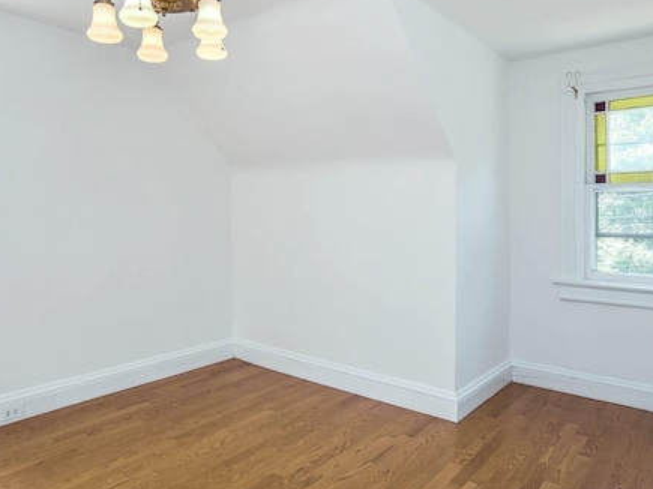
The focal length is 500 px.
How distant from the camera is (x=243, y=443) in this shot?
2.90 meters

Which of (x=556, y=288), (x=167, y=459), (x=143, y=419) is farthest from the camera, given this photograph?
(x=556, y=288)

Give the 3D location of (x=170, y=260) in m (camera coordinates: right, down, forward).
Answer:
(-1.25, 0.12, 4.00)

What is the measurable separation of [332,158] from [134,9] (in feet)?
7.49

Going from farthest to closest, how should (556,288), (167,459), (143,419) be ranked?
(556,288), (143,419), (167,459)

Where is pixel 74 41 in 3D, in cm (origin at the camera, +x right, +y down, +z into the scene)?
(-168, -135, 326)

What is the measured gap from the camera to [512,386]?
3901mm

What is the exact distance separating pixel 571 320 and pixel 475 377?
87cm

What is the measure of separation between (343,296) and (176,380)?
4.77 ft

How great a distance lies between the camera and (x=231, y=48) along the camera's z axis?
3.27m

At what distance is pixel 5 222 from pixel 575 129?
3.84 meters

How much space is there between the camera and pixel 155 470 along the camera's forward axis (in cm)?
258

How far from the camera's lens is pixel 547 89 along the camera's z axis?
3.73 meters

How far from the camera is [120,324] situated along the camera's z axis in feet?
12.0

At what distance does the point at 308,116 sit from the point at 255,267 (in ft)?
4.92

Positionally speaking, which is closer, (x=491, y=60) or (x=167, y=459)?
(x=167, y=459)

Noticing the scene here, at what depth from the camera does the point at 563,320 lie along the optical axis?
3.78m

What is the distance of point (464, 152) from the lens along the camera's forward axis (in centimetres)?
329

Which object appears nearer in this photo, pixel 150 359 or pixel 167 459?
pixel 167 459

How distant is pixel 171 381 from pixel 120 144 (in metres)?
1.83

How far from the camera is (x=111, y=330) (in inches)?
142

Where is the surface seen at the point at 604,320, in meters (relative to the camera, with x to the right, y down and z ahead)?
(1.94, 0.53, 3.61)

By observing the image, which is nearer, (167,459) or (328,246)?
(167,459)
